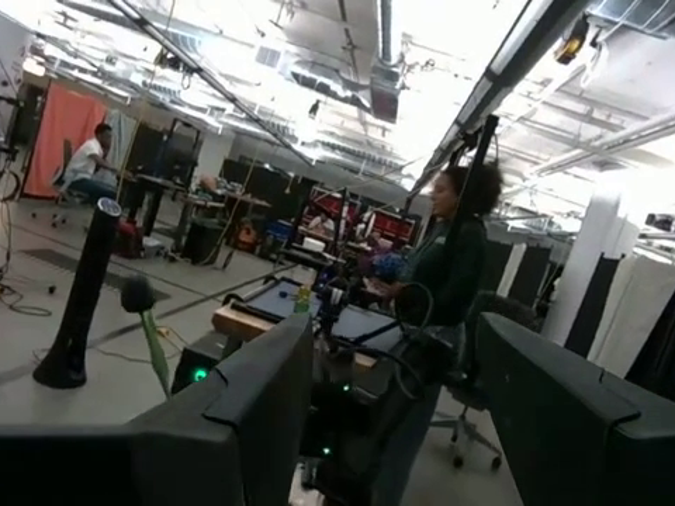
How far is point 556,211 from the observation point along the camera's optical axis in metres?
5.166

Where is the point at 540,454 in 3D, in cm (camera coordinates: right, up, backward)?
(3.4, -3.4, -7.4)

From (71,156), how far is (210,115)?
1.677 meters

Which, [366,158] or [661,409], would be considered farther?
[366,158]

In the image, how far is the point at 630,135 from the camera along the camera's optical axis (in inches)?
148.15

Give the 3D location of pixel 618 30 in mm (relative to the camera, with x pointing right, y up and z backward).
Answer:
(1814, 1442, -2846)

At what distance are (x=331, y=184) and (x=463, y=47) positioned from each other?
2.535 metres

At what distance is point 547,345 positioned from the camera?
3.24 inches

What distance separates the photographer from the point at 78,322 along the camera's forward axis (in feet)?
8.037

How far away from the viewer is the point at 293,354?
8.3 cm

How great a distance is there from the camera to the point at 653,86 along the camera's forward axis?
10.718 ft

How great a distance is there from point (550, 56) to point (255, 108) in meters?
3.713

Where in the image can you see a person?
(447,260)

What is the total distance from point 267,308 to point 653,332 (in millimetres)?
2605

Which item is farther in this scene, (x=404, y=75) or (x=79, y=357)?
(x=404, y=75)

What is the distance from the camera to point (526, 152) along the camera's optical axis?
5.227 meters

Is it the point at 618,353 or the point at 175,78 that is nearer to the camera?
the point at 618,353

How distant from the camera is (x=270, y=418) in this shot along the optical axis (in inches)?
2.77
